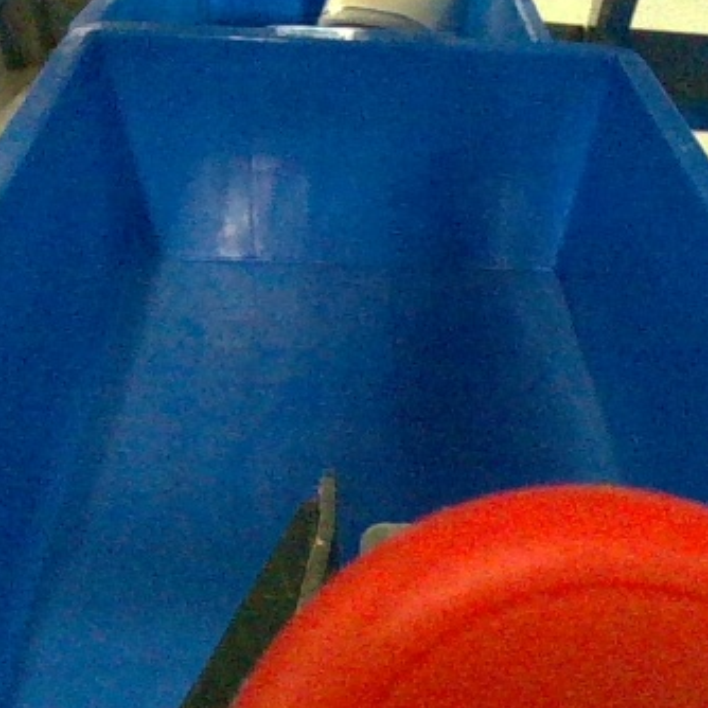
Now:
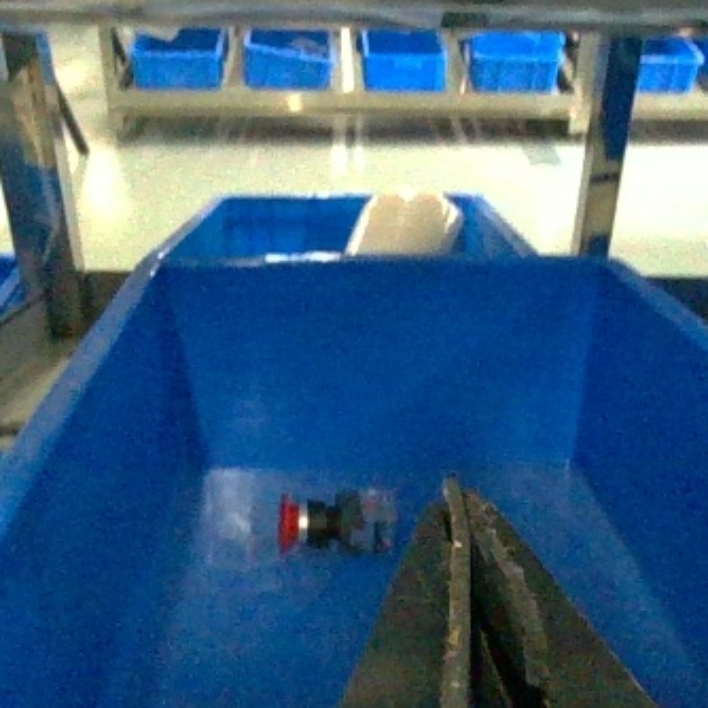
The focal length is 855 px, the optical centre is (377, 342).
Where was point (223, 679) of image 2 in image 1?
[159, 503]
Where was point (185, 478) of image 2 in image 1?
[136, 265]
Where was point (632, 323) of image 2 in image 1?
[634, 139]
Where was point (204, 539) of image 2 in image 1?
[151, 342]
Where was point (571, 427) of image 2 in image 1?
[556, 233]
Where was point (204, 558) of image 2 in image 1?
[148, 367]
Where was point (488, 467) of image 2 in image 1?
[462, 269]
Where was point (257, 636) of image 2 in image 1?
[198, 457]
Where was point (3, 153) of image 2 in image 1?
out of view
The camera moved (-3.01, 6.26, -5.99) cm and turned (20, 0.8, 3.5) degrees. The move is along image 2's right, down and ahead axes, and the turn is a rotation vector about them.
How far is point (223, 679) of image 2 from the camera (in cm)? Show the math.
Same point in image 1: (159, 503)
Lens distortion: small
Without the rotation = (159, 503) rotated by (-20, -0.8, -3.5) degrees = (135, 867)
Disparity in y = 867 - 679 = 188 px
Pixels from centre = 867 - 342 = 525 px
Depth = (focal length * move down - pixels from centre * move ahead) / disparity = (855 * 6.26 - 525 * (-5.99)) / 188 = (5352.3 - (-3144.75)) / 188 = 8497.05 / 188 = 45.2 cm
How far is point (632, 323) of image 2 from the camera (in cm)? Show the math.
Same point in image 1: (634, 139)
Lens distortion: small
Without the rotation = (634, 139) rotated by (-20, -0.8, -3.5) degrees = (612, 427)
Disparity in y = 427 - 323 = 104 px
Pixels from centre = 427 - 342 = 85 px
Depth = (focal length * move down - pixels from centre * move ahead) / disparity = (855 * 6.26 - 85 * (-5.99)) / 104 = (5352.3 - (-509.15)) / 104 = 5861.45 / 104 = 56.4 cm
